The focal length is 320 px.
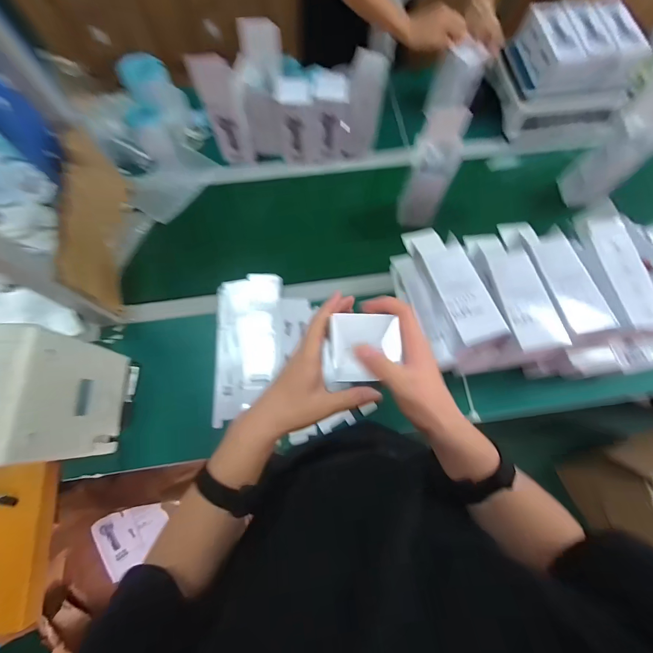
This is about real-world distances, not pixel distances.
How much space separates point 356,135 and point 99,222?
1.959 feet

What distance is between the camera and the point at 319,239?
0.869m

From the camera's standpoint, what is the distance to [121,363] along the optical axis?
25.35 inches

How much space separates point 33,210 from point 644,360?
1213 millimetres

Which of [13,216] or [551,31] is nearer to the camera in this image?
[13,216]

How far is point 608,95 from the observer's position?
818 millimetres

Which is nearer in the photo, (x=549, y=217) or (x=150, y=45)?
(x=549, y=217)

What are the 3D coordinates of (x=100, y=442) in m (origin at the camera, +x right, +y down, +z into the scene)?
(-0.408, 0.209, 0.584)

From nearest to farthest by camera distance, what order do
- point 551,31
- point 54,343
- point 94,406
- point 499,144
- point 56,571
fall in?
point 54,343
point 94,406
point 551,31
point 499,144
point 56,571

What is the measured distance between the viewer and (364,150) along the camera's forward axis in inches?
32.44

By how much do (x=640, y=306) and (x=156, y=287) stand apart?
2.959ft

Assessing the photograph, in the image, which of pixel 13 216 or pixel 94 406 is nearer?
pixel 94 406

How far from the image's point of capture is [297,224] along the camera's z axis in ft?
2.800

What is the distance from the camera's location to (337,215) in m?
0.868

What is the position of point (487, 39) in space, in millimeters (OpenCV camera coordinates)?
(361, -644, 726)

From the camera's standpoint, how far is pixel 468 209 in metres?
1.061

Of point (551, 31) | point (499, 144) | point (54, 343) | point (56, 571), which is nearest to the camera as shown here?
point (54, 343)

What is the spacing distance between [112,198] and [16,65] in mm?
224

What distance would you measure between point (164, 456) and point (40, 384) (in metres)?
0.281

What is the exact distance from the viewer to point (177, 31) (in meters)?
1.131

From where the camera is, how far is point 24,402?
437 millimetres

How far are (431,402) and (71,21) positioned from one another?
161.2 centimetres

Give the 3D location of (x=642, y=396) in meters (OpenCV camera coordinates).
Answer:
(1.324, 0.294, 1.357)
